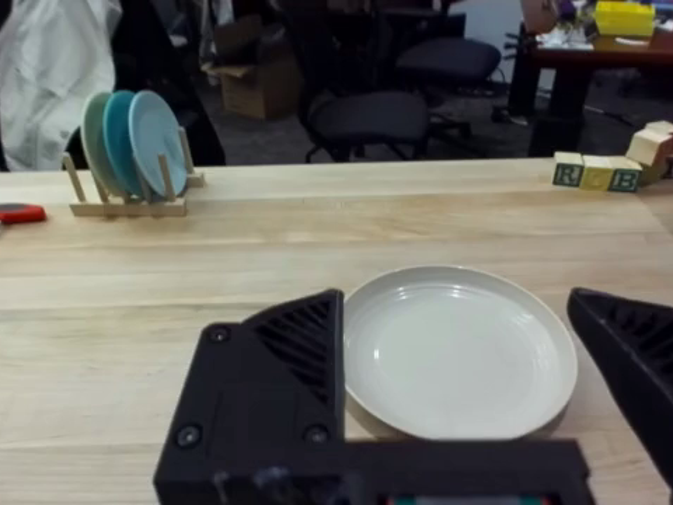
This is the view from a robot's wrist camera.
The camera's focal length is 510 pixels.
Which is nearest the camera out of the point at (236,198) and the point at (65,432)?
[A] the point at (236,198)
[B] the point at (65,432)
B
For this image, determine the depth of the point at (466,69).
[A] 216.7 cm
[B] 356.2 cm
A
Work out how far the point at (474,126) is from the camera's viewpoint.
[A] 193.4 cm
[B] 419.4 cm
[C] 617.5 cm
[D] 284.8 cm
D
I need to know which is nearer the camera, the point at (519,153) or the point at (450,424).
[A] the point at (519,153)
[B] the point at (450,424)
B
How far is the point at (474,126) to the point at (466,69)?
[A] 41.2 cm
[B] 72.1 cm
B
I'd like the distance from the camera to the point at (84,237).
[A] 54.2 cm
[B] 34.5 cm
[C] 21.9 cm
A
Tell me how far it is between the point at (236,198) and the point at (519,153).
[A] 227.0 cm
[B] 456.4 cm
A
